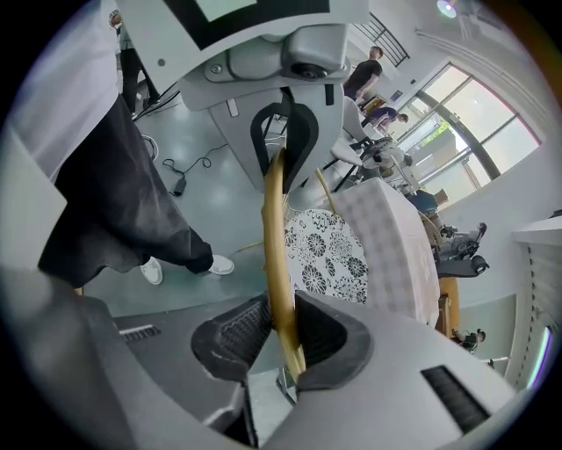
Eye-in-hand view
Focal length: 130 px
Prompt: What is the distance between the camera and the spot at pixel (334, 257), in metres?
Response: 0.478 m.

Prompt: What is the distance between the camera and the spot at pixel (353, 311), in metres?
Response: 0.062 m.

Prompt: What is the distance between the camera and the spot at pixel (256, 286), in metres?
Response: 0.763 m.

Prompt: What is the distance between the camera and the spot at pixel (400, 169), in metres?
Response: 1.023 m.

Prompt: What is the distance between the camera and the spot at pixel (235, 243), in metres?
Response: 0.805 m.

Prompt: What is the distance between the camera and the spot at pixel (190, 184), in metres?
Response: 0.788 m.

